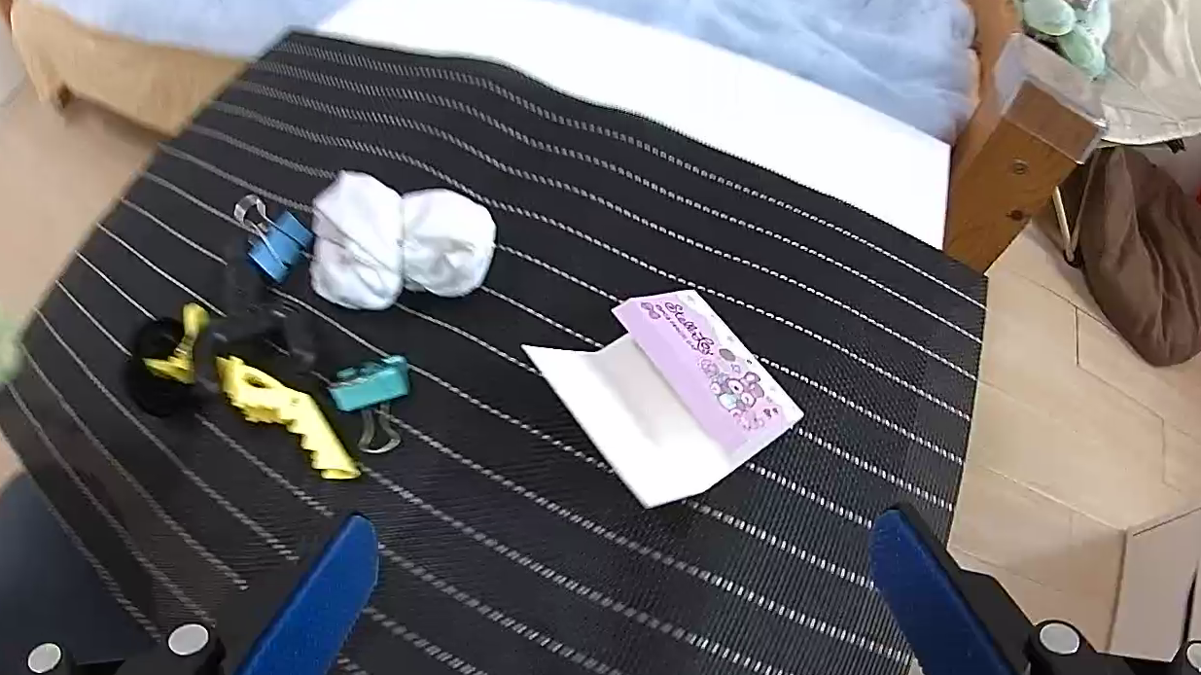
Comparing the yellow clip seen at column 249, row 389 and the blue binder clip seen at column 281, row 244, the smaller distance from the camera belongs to the yellow clip.
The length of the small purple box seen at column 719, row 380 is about 2.5 inches.
